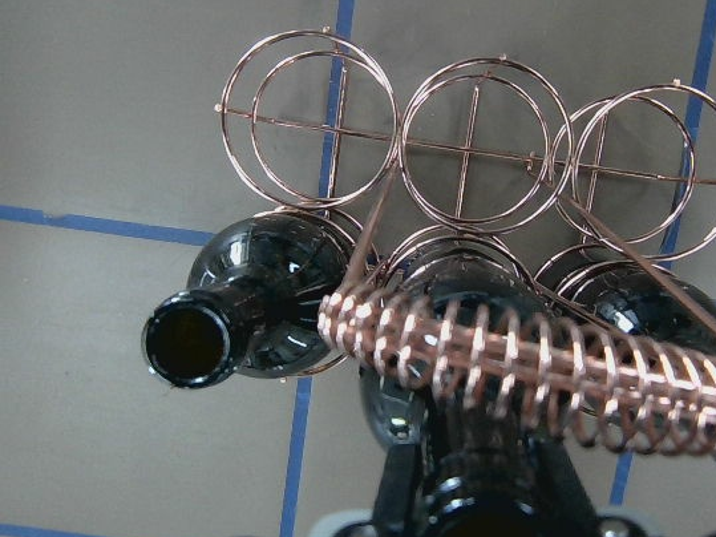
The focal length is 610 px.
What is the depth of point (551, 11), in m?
0.399
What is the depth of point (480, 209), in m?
0.418
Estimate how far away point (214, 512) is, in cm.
45.4
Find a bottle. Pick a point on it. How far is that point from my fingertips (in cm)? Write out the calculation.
Where the fingertips would meet: pixel (474, 480), depth ≈ 16.0 cm
Bottle: pixel (243, 317), depth ≈ 18.1 cm
Ahead = object depth − fingertip depth = 18.1 − 16.0 = 2.1 cm
Right of the fingertips ≈ -6.7 cm
Down from the fingertips ≈ -4.0 cm
Distance = √(ahead² + right² + down²) = √(2.1² + (-6.7)² + (-4.0)²) = 8.1 cm
